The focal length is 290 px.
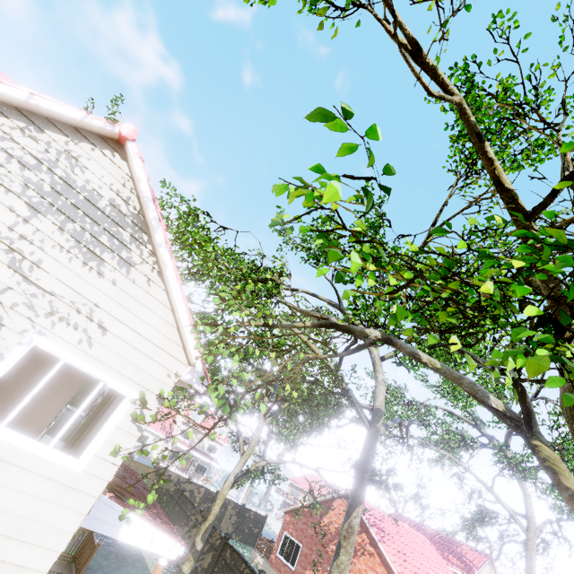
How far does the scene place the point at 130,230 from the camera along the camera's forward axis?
5.94 metres

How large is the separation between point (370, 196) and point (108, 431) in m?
5.92

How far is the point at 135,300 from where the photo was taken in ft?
18.9

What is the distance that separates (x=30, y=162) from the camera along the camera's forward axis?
5.13 meters

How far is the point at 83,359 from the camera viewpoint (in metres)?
5.08

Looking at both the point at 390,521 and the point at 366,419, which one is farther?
the point at 390,521

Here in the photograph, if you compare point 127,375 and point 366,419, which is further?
point 366,419

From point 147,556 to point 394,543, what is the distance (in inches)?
540

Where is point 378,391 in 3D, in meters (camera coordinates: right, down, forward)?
(5.25, 5.97, 16.39)

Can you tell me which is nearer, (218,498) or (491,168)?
(491,168)

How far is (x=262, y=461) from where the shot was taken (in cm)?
1412

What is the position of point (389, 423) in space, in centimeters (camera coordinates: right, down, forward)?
(628, 836, 1755)

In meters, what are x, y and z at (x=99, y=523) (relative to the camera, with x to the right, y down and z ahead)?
(-4.14, 5.20, 6.32)

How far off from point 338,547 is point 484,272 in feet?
50.3

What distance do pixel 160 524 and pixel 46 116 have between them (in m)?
9.62

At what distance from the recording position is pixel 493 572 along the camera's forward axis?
3584 cm

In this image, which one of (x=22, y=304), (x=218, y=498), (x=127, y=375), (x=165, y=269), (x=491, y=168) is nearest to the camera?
(x=22, y=304)

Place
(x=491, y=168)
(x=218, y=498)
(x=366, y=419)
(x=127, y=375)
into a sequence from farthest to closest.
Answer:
(x=366, y=419), (x=218, y=498), (x=491, y=168), (x=127, y=375)

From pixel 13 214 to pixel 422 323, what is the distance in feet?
22.1

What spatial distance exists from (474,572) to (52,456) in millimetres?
48324

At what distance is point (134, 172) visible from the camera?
608cm

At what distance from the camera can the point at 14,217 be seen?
4.87 metres

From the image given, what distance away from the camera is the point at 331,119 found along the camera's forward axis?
60.8 inches
